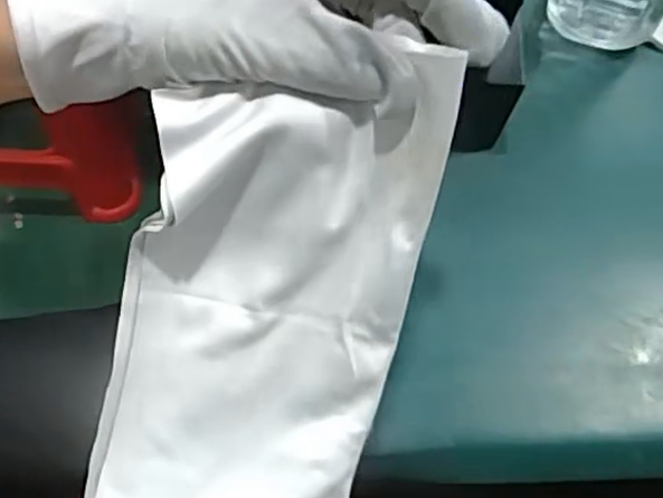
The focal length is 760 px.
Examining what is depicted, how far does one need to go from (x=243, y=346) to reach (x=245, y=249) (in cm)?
3.8

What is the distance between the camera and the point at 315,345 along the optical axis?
300mm

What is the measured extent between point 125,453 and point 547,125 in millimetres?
319

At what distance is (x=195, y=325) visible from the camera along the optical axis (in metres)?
0.298

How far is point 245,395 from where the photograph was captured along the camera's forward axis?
0.295 meters

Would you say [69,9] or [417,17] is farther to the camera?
[417,17]

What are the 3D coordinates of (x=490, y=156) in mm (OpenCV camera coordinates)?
(88, -52, 460)

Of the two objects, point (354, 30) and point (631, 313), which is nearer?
point (354, 30)

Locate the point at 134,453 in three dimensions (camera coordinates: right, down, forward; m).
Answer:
(-0.078, 0.081, 0.290)

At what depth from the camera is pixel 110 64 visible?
0.255 meters

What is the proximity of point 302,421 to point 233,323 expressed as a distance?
47mm

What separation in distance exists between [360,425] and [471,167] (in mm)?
203

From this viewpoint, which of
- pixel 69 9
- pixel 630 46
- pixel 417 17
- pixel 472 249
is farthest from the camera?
pixel 630 46

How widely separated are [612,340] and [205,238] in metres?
0.260

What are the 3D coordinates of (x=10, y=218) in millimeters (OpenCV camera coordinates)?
(-527, -50, 1199)

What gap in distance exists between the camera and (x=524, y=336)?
43.6cm

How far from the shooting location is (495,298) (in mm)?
437

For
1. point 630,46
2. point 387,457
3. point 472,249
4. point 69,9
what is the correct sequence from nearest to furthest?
point 69,9, point 387,457, point 472,249, point 630,46

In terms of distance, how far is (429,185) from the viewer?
0.920ft

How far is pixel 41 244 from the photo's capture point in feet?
3.953

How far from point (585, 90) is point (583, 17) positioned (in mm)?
43

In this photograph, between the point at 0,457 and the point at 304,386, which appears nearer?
the point at 304,386

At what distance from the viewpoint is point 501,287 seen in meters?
0.441
